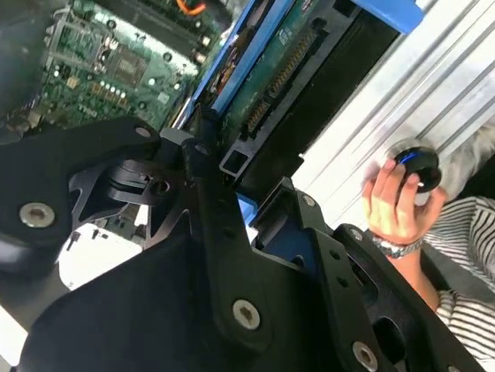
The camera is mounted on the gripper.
20 millimetres wide hole, the processor chip located at x=127, y=65 pass or not
(Y/N) N.
